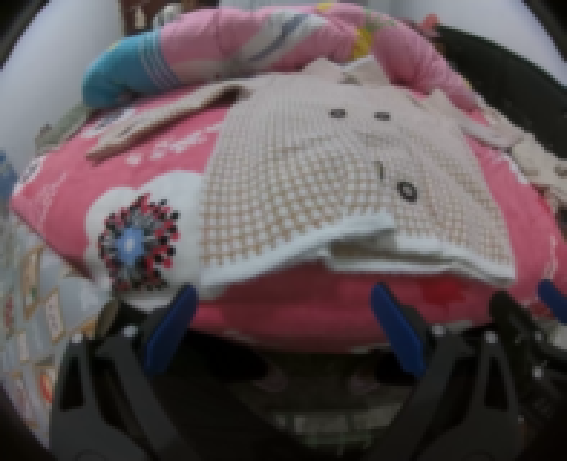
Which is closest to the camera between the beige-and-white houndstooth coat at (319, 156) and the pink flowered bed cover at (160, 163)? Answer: the beige-and-white houndstooth coat
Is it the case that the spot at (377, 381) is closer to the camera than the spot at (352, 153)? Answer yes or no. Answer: no
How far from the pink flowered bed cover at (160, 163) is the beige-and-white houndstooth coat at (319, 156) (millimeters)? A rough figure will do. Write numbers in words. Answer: two hundred twenty-nine millimetres
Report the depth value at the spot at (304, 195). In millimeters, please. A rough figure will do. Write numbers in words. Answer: one hundred ninety-seven millimetres
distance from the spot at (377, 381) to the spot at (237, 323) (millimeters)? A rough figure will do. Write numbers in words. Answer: five hundred seventeen millimetres
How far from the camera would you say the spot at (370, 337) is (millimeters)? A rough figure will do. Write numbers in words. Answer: two hundred one millimetres
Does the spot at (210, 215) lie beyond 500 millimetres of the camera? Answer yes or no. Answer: no
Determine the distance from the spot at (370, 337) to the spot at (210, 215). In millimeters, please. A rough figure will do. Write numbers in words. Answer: two hundred eleven millimetres
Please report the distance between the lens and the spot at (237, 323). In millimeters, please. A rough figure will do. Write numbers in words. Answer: two hundred seven millimetres
